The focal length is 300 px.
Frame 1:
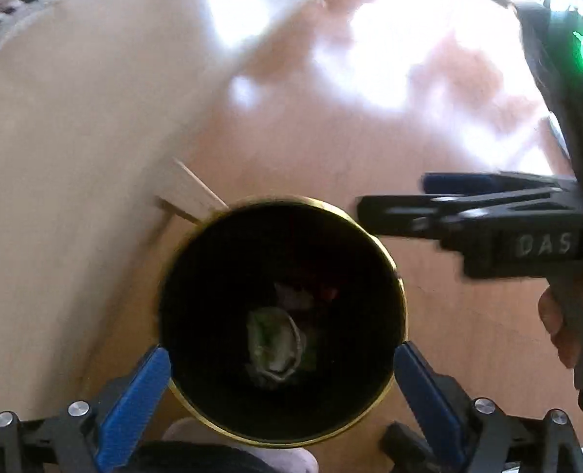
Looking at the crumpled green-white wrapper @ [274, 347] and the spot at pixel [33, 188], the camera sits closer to the spot at pixel [33, 188].
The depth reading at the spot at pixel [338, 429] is 213 millimeters.
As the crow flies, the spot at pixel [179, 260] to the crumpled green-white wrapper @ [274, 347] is 185 millimeters.
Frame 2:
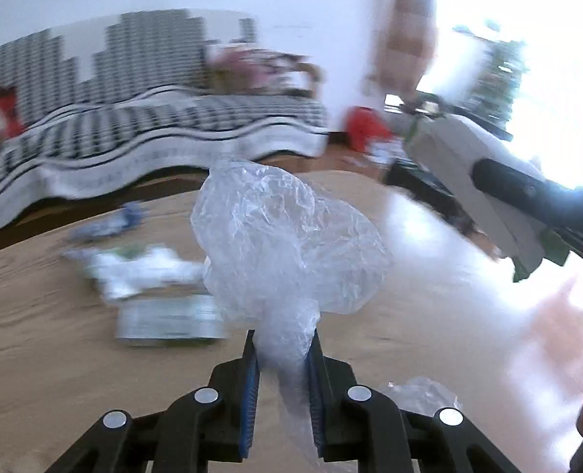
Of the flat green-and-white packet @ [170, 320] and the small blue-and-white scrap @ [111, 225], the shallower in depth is the flat green-and-white packet.
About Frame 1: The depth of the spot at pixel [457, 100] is 807 millimeters.
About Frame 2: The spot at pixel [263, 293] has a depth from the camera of 102 millimeters.
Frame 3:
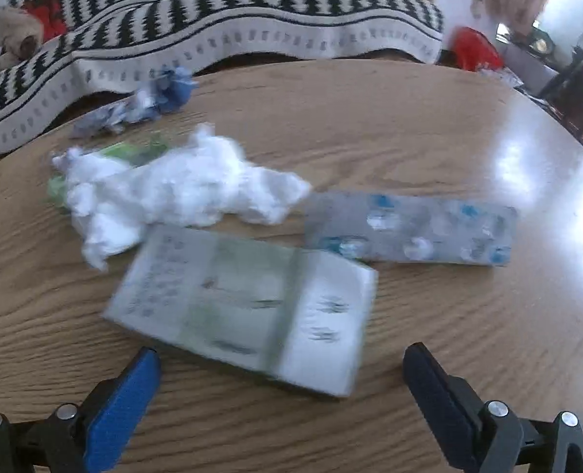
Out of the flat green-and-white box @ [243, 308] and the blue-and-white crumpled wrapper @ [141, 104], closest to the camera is the flat green-and-white box.
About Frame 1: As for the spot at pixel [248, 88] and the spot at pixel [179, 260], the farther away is the spot at pixel [248, 88].
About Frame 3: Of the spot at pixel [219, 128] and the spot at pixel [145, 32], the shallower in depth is the spot at pixel [219, 128].
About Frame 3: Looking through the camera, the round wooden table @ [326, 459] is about 88 millimeters away.
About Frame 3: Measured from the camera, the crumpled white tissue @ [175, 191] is 129 millimeters away.
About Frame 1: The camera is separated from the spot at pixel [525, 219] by 74 millimeters.
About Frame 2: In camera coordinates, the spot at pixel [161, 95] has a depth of 1139 millimeters.
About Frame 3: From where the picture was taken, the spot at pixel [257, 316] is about 109 millimeters away.
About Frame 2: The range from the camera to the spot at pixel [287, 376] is 93 millimeters.
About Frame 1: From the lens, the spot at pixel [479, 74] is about 920 millimeters away.
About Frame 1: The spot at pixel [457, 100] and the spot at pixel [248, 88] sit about 667 millimeters from each other.
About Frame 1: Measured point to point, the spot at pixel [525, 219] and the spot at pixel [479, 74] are 1293 millimeters apart.
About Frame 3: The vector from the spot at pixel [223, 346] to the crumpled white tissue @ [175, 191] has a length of 73 millimeters.
